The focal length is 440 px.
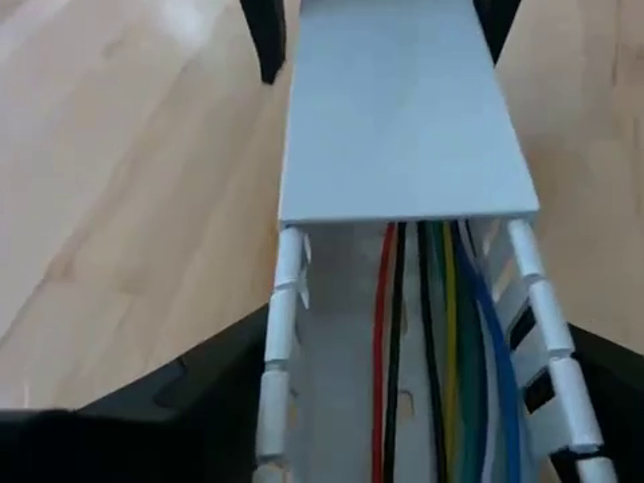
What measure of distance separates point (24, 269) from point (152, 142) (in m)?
0.07

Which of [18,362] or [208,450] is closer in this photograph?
[208,450]

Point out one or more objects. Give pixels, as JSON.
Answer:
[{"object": "cables", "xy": [450, 362]}]

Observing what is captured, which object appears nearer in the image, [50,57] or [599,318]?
[599,318]

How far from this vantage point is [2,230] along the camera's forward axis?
18.5 centimetres

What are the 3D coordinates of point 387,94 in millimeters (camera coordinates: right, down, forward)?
(18, -40, 118)

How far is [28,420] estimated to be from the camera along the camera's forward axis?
1.43 inches

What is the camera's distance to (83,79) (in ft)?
0.77

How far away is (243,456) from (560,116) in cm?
18.6

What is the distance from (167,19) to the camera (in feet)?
0.86

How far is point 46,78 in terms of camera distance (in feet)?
0.79

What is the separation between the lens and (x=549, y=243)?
150 millimetres

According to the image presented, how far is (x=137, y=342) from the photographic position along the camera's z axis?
150 millimetres

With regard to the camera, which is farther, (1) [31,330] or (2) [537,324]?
(1) [31,330]

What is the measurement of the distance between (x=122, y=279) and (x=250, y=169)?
66 mm

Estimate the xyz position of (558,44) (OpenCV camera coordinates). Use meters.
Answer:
(0.121, -0.101, 0.212)

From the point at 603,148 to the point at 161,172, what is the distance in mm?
187

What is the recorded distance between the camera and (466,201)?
3.68 inches
